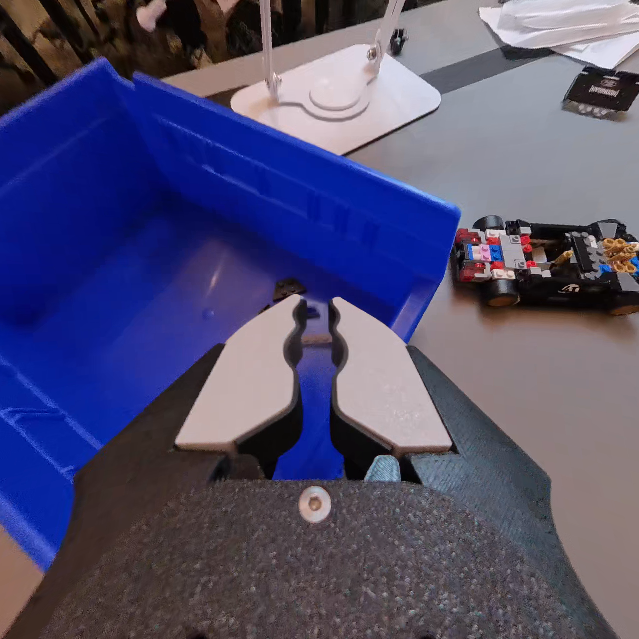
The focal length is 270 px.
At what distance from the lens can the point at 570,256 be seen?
0.216m

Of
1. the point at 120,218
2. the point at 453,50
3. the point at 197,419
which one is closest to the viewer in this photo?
the point at 197,419

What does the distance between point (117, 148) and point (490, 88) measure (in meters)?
0.430

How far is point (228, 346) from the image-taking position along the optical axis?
0.303 feet

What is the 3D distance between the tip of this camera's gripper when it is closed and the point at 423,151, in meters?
0.267

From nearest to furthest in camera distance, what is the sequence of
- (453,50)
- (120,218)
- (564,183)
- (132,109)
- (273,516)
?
(273,516), (132,109), (120,218), (564,183), (453,50)

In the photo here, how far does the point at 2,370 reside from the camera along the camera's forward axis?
6.33 inches

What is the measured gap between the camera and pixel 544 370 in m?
0.209

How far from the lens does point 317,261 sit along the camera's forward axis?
0.243 m

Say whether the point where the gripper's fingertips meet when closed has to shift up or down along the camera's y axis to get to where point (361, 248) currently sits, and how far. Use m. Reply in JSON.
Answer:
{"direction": "up", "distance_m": 0.043}

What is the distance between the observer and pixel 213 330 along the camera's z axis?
0.225 m

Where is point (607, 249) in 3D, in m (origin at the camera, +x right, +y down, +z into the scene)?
(0.232, -0.056, 0.216)

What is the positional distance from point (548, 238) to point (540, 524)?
10.40 inches

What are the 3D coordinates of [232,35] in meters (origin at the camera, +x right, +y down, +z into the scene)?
(-0.510, -1.667, 1.576)

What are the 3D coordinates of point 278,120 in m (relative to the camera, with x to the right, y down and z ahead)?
(-0.049, -0.236, 0.319)

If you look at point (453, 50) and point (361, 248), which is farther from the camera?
point (453, 50)

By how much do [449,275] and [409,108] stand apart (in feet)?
0.750

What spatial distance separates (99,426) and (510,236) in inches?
13.34

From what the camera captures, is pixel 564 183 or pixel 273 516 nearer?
pixel 273 516

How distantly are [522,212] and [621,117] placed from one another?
0.205 metres

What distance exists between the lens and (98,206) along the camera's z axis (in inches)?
9.30

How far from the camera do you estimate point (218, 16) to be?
5.884 ft

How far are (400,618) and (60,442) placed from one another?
178mm

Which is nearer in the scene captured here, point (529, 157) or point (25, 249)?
point (25, 249)

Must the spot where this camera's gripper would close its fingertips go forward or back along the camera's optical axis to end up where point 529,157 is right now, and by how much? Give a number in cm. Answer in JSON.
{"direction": "forward", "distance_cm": 15.1}

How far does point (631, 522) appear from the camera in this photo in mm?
172

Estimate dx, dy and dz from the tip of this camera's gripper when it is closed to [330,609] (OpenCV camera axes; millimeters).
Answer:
(3, 51, -105)
